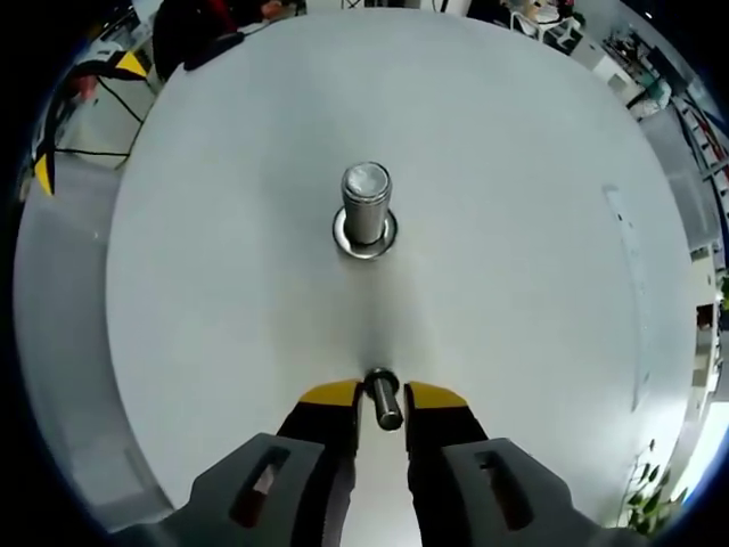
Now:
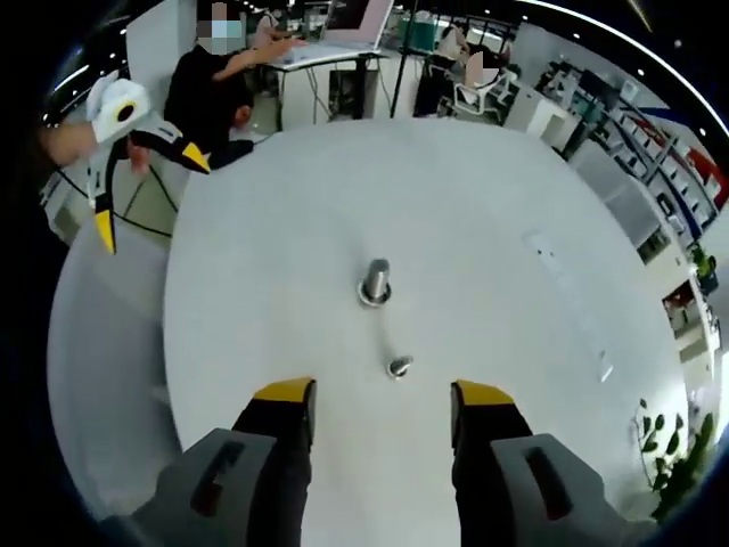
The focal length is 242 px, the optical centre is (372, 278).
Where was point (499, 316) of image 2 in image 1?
[566, 303]
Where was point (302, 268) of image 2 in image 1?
[259, 180]
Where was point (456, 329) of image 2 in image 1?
[503, 317]
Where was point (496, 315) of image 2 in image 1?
[562, 301]
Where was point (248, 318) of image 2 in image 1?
[180, 262]
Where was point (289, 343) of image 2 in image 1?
[225, 307]
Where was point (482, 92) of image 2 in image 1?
[541, 28]
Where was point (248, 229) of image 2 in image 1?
[205, 130]
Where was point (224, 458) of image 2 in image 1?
on the gripper
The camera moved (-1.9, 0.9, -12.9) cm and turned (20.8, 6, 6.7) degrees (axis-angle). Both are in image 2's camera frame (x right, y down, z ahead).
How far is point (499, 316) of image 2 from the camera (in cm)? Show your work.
In image 1: (566, 303)
Lens distortion: too large to triangulate
Depth ≈ 27.8 cm
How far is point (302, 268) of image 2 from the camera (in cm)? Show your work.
In image 1: (259, 180)
Lens distortion: too large to triangulate
Depth ≈ 28.8 cm
